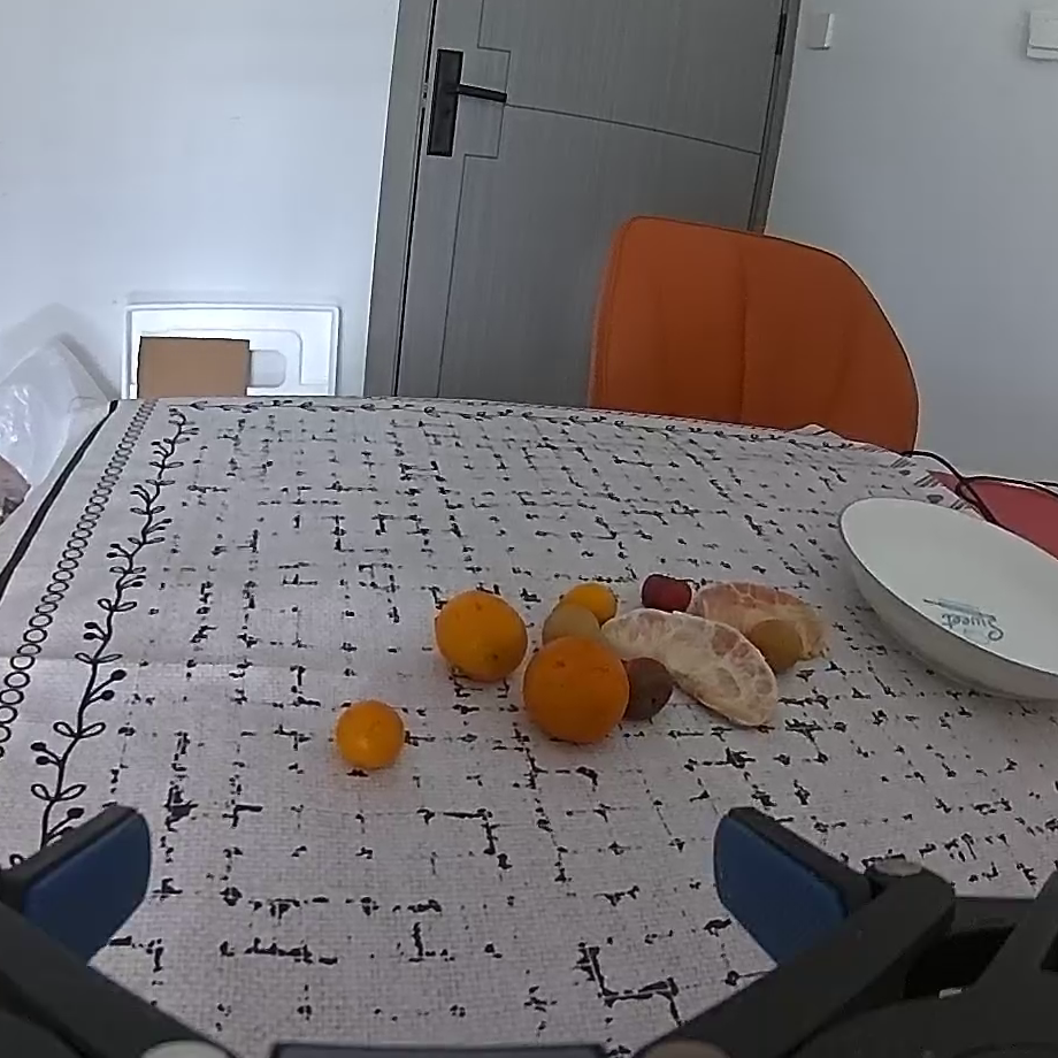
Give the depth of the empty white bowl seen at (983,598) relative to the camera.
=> 19.1 inches
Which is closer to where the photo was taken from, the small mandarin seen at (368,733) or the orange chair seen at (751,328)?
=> the small mandarin
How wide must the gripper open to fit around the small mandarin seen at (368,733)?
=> 1.1 inches
